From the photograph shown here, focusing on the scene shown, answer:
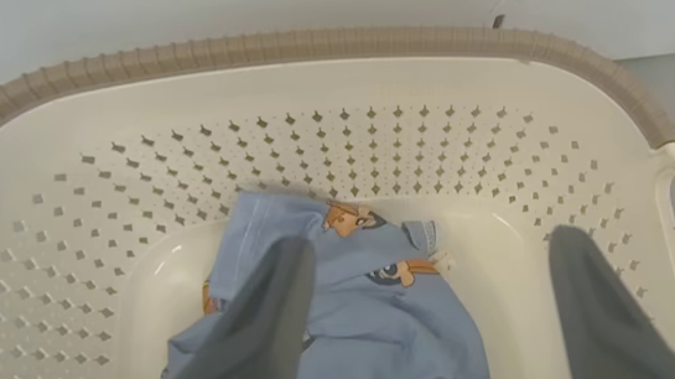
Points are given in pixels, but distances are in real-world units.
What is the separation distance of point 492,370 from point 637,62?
0.204 m

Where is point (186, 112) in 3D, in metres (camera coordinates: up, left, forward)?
(0.032, 0.061, 0.262)

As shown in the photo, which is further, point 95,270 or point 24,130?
point 95,270

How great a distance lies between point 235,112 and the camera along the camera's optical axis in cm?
26.6

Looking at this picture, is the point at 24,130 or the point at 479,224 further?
the point at 479,224

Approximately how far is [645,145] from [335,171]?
157mm

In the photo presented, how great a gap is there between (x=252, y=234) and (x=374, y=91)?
100 mm

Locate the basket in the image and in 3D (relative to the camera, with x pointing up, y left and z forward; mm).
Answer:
(276, 45), at (56, 23, 240)

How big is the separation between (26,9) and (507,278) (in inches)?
10.04

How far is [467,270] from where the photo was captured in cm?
33.2

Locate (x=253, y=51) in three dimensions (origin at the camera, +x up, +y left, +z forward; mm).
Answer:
(54, 32, 242)

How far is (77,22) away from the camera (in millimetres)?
257

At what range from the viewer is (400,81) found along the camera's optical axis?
9.78 inches

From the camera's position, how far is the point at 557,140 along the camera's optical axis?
25.2 cm

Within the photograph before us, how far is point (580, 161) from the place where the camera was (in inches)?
9.81

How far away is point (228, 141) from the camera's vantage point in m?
0.285

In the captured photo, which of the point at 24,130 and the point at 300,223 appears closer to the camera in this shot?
the point at 24,130

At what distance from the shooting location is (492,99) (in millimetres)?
249
